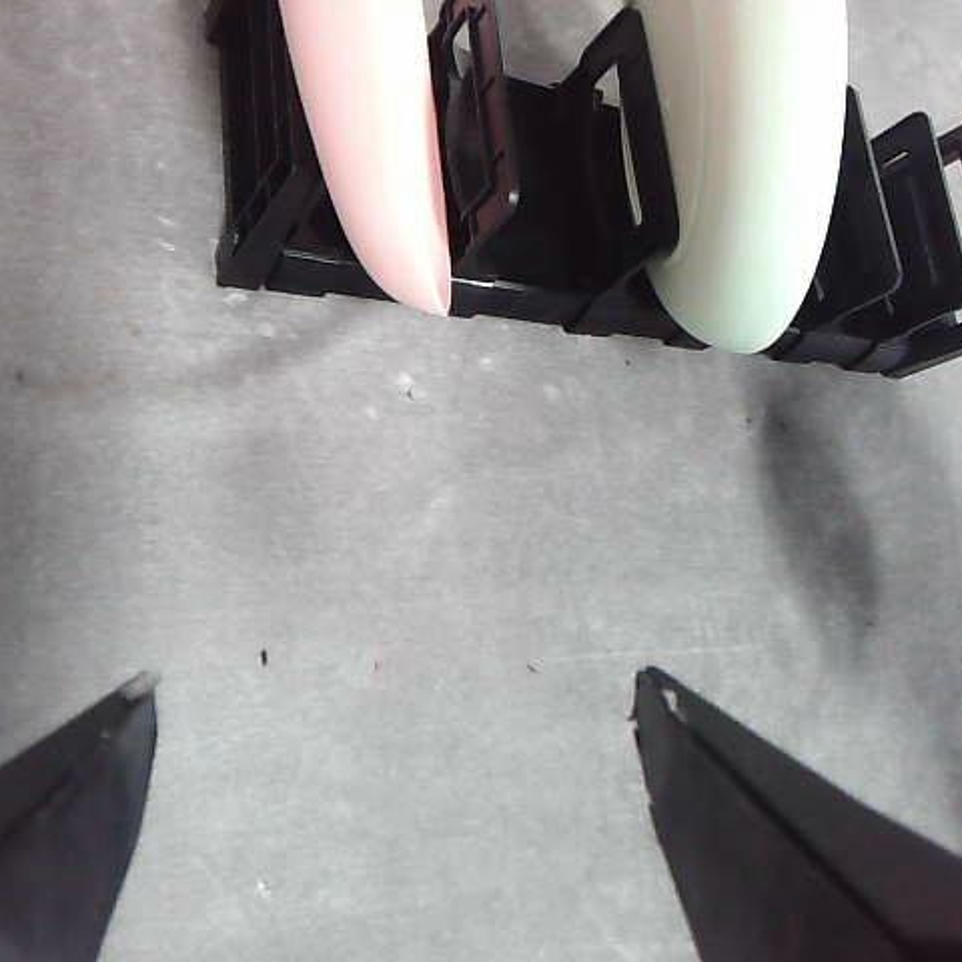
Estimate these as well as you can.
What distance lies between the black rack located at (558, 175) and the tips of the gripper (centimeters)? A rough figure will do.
approx. 34cm
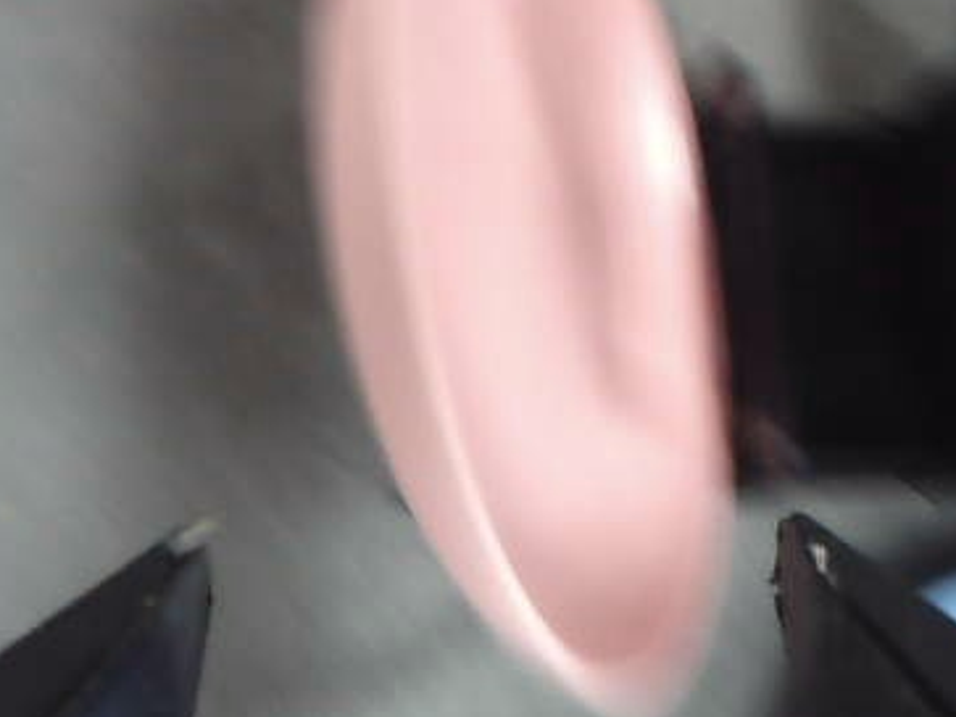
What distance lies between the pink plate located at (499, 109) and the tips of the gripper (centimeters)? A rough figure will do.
approx. 17cm
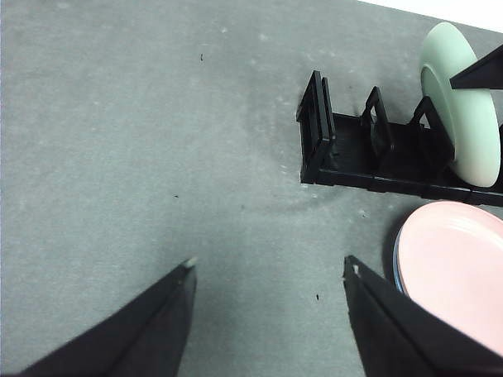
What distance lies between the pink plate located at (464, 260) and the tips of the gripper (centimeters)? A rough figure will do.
approx. 38cm
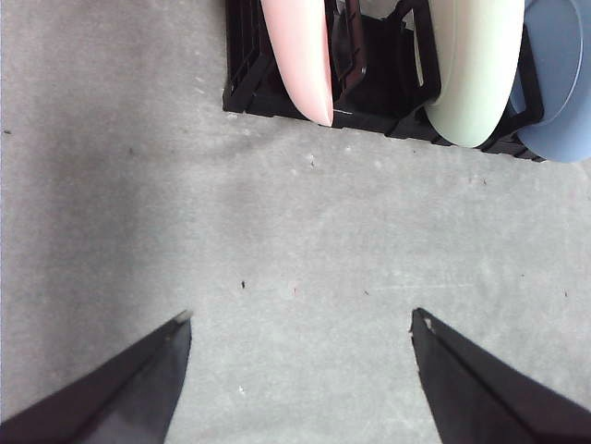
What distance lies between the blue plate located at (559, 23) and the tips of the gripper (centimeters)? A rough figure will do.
approx. 40cm
